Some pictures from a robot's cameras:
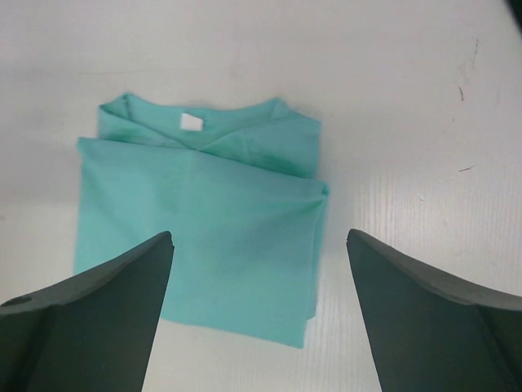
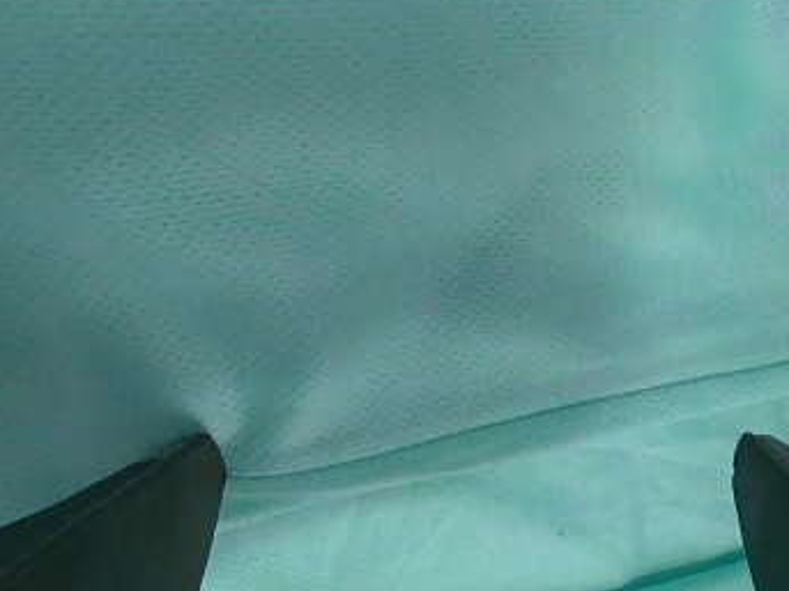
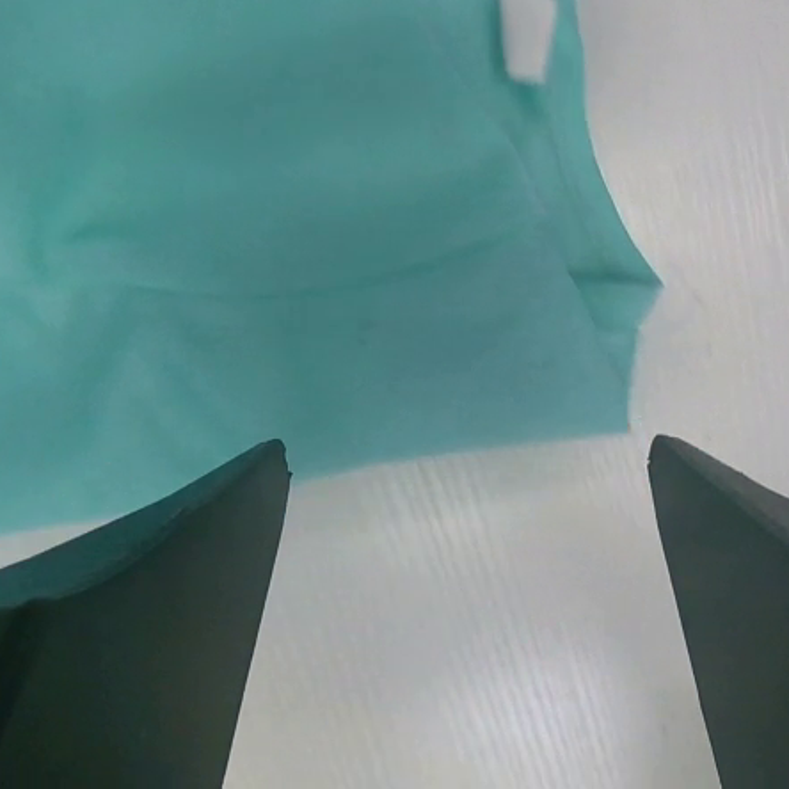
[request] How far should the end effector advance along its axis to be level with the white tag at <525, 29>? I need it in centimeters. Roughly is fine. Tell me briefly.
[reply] Still 14 cm.
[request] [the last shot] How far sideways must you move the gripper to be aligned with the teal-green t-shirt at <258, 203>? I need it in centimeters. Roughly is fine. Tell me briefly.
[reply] Should be 7 cm left.
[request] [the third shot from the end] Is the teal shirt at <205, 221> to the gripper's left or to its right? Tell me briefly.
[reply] Left for the teal shirt at <205, 221>.
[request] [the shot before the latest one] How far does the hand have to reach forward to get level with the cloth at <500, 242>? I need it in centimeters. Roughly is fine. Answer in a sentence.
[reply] That'd be 2 cm.
